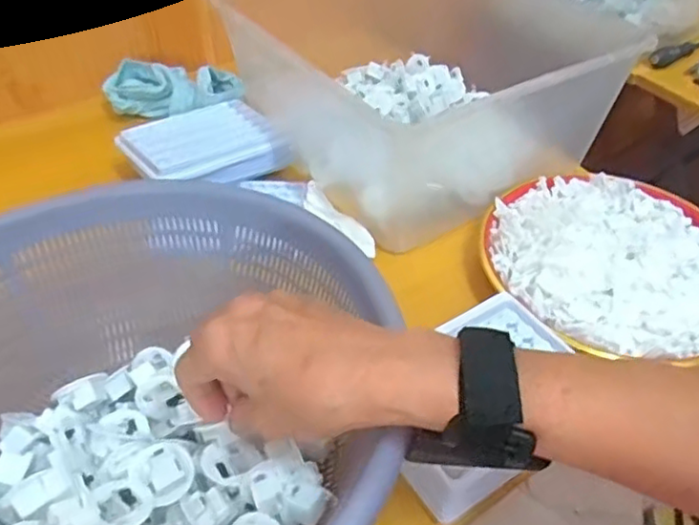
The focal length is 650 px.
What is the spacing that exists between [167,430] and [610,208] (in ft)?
1.292

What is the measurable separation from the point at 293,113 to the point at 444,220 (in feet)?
0.552

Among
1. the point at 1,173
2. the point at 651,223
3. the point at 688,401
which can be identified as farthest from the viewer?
the point at 1,173

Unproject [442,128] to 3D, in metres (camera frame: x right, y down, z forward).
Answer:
(0.087, -0.126, 0.599)

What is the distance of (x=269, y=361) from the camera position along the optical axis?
28.8 centimetres

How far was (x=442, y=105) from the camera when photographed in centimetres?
66.6

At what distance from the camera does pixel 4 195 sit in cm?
68.4

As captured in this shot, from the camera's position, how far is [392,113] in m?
0.659

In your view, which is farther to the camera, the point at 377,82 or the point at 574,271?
the point at 377,82

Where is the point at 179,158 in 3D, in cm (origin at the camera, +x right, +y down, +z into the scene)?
(-14.6, -8.9, 56.4)

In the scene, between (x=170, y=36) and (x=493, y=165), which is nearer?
(x=493, y=165)

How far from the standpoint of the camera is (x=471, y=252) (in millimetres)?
538

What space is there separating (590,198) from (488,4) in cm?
27.0

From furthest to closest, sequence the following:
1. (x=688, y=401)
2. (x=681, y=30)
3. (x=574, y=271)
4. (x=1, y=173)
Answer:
1. (x=681, y=30)
2. (x=1, y=173)
3. (x=574, y=271)
4. (x=688, y=401)

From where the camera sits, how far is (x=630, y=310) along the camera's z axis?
1.573 feet

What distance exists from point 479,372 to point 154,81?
54.8 cm

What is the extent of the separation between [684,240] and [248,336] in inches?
15.54

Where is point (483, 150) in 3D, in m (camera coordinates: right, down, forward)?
(0.130, -0.109, 0.617)

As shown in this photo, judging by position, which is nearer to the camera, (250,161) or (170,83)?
(250,161)

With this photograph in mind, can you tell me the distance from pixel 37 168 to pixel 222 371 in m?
0.509

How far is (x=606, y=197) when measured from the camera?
0.558 meters

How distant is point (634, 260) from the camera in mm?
506

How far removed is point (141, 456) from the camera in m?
0.368
